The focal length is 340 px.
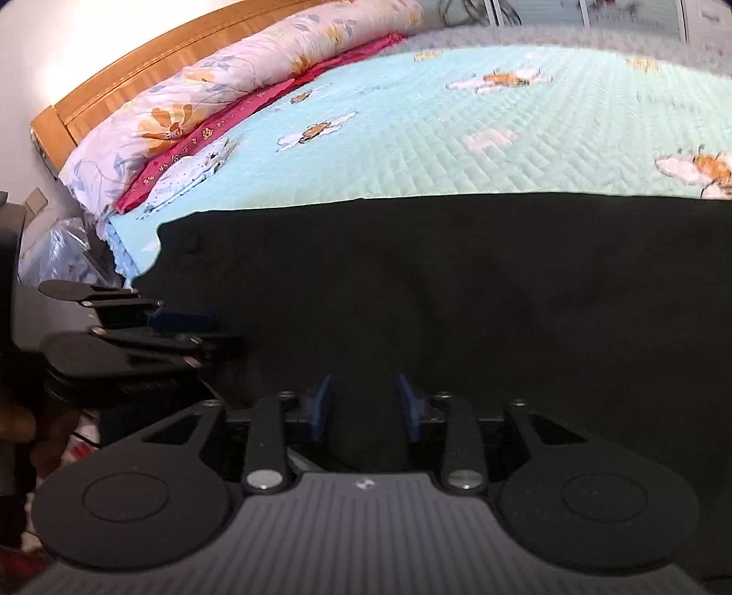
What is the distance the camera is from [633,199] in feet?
0.560

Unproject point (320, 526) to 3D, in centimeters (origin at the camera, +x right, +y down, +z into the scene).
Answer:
(-0.8, 3.7, 4.7)

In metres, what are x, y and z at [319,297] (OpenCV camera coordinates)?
(-0.031, -0.003, 0.219)

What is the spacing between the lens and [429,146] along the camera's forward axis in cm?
33.7

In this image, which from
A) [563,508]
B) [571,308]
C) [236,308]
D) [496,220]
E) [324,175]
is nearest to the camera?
[563,508]

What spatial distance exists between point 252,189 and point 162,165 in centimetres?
55.0

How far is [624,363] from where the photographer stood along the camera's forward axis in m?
0.125

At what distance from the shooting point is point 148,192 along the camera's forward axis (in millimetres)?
699

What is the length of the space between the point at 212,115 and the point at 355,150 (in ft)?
2.431

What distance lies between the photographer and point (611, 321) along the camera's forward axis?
140mm

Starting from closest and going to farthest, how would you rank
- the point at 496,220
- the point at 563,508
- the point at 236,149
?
the point at 563,508 → the point at 496,220 → the point at 236,149

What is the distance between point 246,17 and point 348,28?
55.5cm

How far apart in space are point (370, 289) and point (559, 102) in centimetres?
37.5

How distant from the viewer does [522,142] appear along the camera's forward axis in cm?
28.9

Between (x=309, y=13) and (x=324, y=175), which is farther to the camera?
(x=309, y=13)

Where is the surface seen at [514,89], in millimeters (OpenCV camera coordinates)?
(217, -315, 405)

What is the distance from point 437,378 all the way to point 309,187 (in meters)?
0.274

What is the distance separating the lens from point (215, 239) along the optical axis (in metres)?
0.297

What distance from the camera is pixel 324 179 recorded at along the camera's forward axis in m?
0.360

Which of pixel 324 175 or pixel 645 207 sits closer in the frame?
pixel 645 207

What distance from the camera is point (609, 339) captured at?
0.444 ft

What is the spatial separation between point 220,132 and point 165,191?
14.43 inches

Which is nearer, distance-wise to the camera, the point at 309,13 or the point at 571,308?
the point at 571,308
